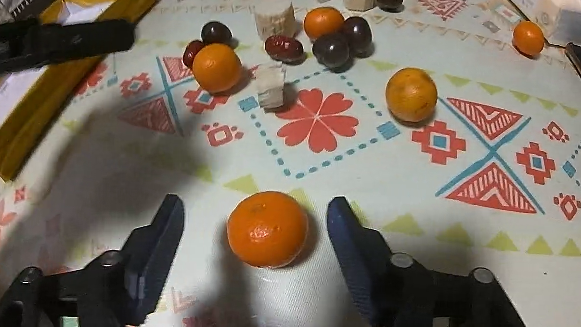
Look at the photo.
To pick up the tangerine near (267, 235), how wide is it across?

About 0.036 m.

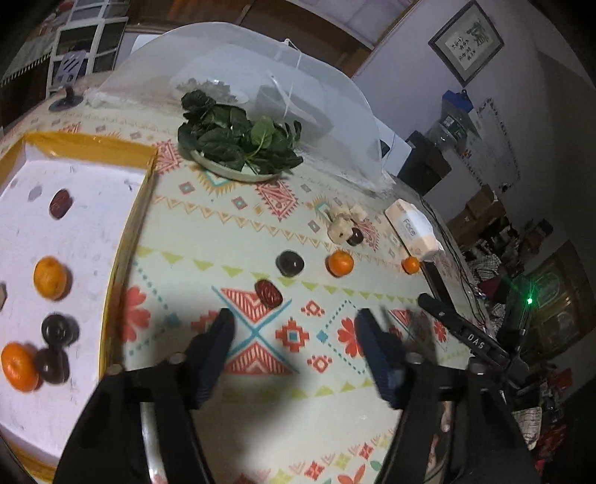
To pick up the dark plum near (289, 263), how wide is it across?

About 0.027 m.

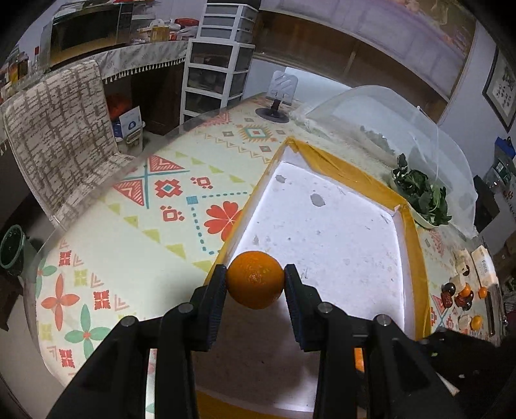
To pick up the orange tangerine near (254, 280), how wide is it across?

About 0.034 m.

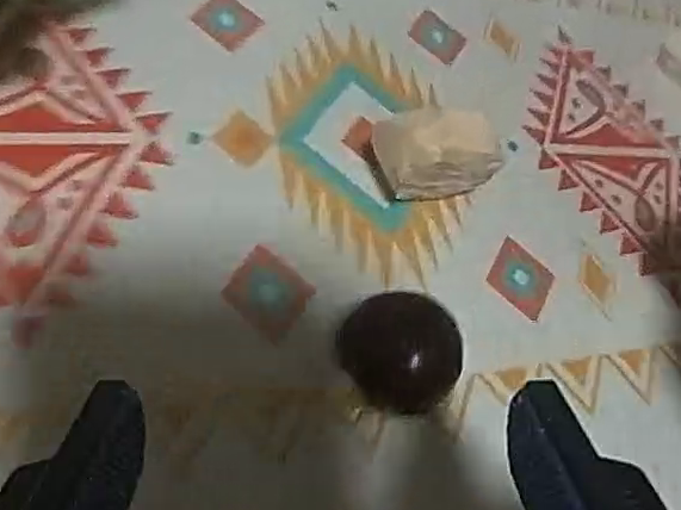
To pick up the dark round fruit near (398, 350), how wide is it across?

About 0.030 m.

